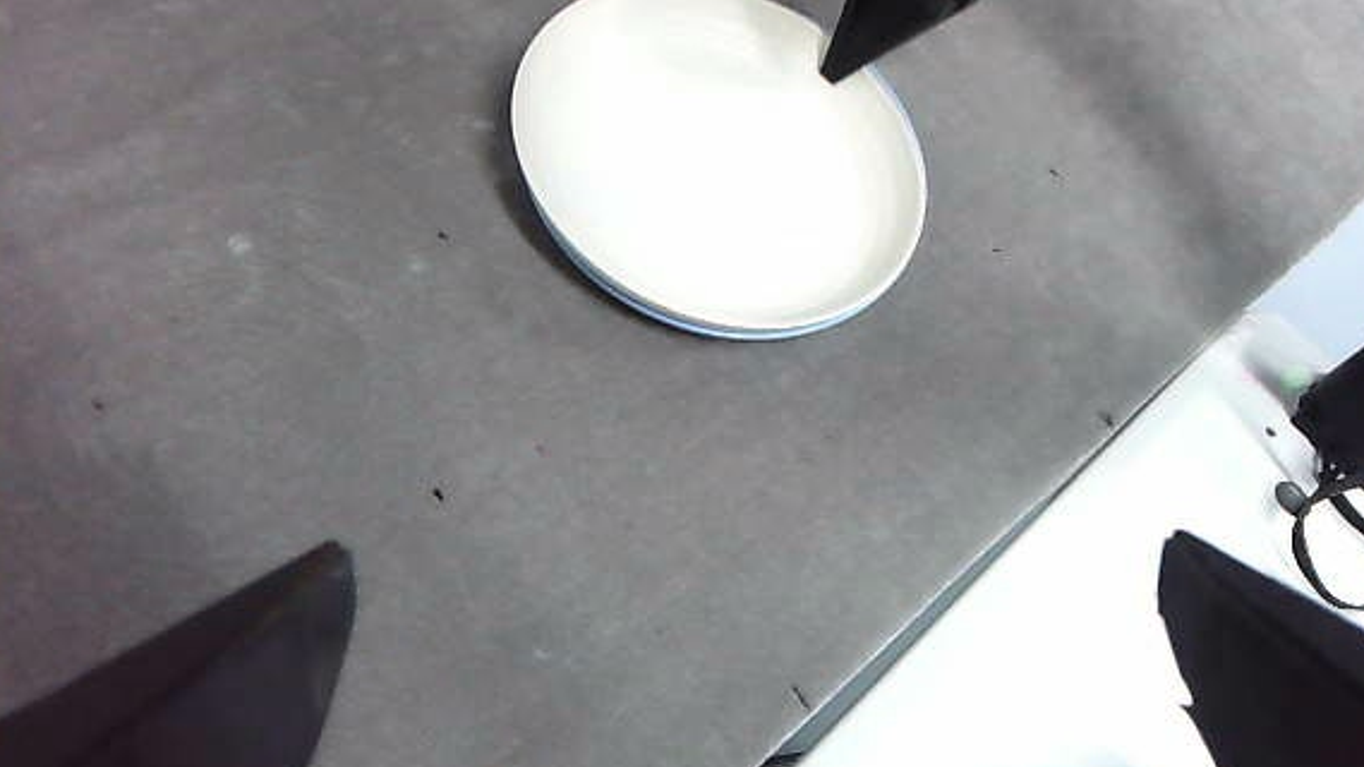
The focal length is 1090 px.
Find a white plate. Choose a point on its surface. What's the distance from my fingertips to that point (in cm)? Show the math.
Where the fingertips would meet: pixel (769, 567), depth ≈ 12.3 cm
White plate: pixel (734, 195), depth ≈ 53.3 cm
Forward = object depth - fingertip depth = 53.3 - 12.3 = 41.0 cm
Right of the fingertips ≈ -1.4 cm
Down from the fingertips ≈ -8.4 cm
Distance = √(forward² + right² + down²) = √(41.0² + (-1.4)² + (-8.4)²) = 41.9 cm
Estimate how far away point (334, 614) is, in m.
0.12
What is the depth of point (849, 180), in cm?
55.8
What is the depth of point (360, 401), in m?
0.43
